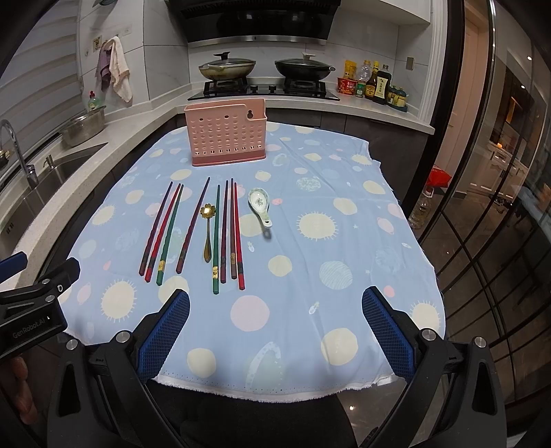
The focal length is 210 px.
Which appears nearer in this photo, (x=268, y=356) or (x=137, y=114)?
(x=268, y=356)

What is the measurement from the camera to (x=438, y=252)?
1.272 meters

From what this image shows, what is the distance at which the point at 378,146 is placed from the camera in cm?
95.6

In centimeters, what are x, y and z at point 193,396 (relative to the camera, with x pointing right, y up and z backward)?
(-9.1, -18.2, -16.9)

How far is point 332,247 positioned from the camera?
1.054 ft

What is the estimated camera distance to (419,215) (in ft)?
4.436

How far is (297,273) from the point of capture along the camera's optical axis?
286 millimetres

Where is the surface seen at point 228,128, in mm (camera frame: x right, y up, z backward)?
(-108, 231, -433)

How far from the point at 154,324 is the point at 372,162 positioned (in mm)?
620

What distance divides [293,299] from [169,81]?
1.294 meters

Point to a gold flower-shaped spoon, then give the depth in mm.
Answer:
[207, 231], 334 mm

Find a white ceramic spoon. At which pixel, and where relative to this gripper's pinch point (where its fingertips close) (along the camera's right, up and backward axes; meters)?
(261, 205), offset (-0.029, 0.083, -0.249)

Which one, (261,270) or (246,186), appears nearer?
(261,270)

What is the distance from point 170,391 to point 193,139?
0.478 meters

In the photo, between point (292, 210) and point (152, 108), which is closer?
point (292, 210)

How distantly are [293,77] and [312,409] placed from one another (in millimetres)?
1275

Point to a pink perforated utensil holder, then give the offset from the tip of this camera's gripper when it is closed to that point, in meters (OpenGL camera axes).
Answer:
(226, 135), offset (-0.116, 0.255, -0.313)

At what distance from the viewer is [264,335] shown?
22.4 centimetres

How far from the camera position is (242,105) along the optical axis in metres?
0.397

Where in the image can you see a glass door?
(499,207)

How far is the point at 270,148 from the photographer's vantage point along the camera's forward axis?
55.1 centimetres
